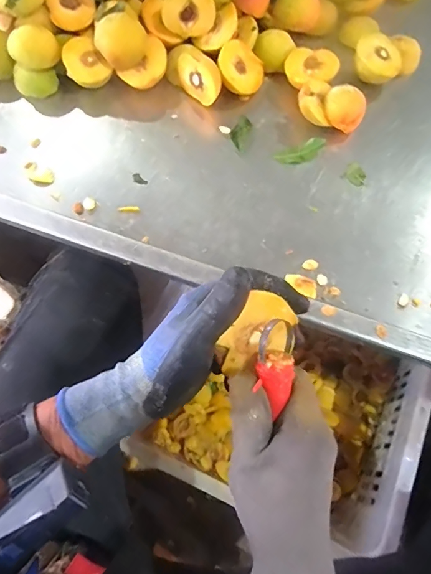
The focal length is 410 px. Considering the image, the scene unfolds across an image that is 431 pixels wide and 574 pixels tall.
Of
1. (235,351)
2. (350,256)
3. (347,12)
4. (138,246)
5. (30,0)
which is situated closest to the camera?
(235,351)

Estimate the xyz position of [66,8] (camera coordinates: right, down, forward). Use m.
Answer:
(-0.188, -0.353, 0.518)

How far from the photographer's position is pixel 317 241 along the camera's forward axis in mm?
453

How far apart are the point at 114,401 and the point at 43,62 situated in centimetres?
44.4

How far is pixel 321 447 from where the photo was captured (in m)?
0.257

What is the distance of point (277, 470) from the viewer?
0.806ft

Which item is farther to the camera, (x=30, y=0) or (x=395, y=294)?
(x=30, y=0)

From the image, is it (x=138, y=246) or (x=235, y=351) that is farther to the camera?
(x=138, y=246)

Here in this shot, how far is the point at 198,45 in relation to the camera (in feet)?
1.749

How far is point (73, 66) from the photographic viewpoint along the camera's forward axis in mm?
506

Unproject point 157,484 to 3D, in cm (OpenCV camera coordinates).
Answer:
(-10.2, 34.8, 72.3)

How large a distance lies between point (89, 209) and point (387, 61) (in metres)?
0.413

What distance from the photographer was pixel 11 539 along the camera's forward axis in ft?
0.810

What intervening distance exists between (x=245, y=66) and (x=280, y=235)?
23.2 cm

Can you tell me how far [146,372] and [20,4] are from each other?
1.629 feet

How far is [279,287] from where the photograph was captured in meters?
0.289

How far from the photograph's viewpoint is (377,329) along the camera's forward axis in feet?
1.182

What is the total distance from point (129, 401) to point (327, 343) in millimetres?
458

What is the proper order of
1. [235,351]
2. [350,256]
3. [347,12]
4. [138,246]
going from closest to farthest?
[235,351] < [138,246] < [350,256] < [347,12]

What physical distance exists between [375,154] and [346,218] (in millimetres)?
101

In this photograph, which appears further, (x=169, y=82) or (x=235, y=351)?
(x=169, y=82)

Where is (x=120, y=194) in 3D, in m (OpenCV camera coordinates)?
(-0.110, -0.107, 0.472)

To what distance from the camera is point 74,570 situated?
340 mm
